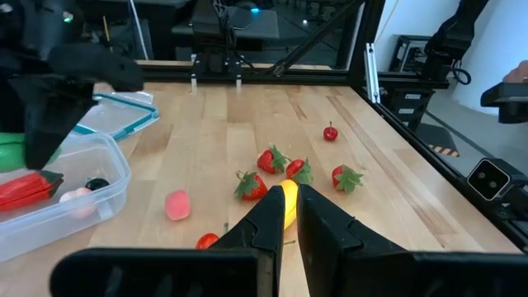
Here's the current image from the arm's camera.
Would a hand coming straight in from the right edge of the frame pass the pink ball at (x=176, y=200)'s horizontal position before reaching the red pepper at (x=30, y=189)'s?
[A] no
[B] yes
Answer:
[B] yes
If the camera photo were rotated 360 degrees, which side of the pink ball would the red pepper at (x=30, y=189) appear on: left or right?
[A] left
[B] right
Answer:
[A] left
